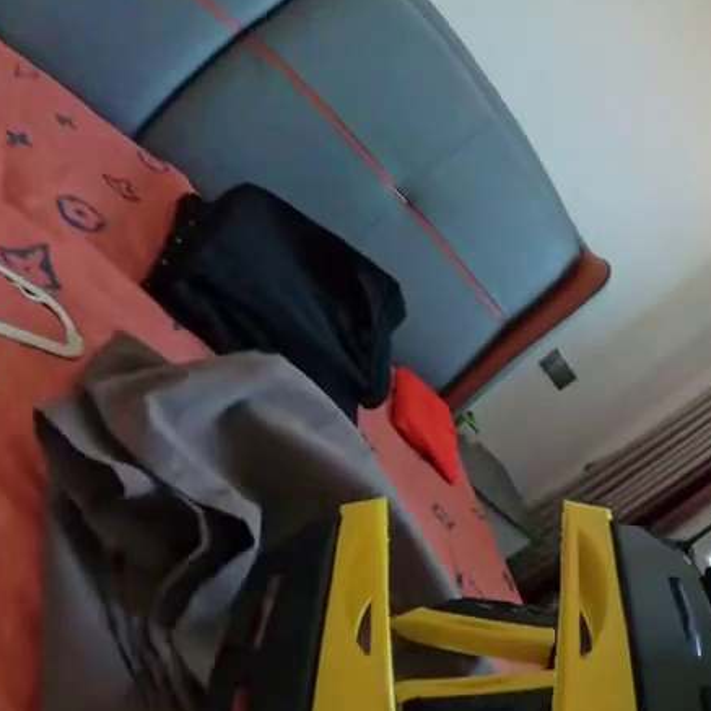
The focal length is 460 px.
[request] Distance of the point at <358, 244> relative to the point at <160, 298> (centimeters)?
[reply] Looks like 59.6 centimeters.
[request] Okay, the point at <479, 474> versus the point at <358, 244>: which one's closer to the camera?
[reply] Pretty sure it's the point at <358, 244>.
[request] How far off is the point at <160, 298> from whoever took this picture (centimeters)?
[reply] Depth: 53.5 centimeters.
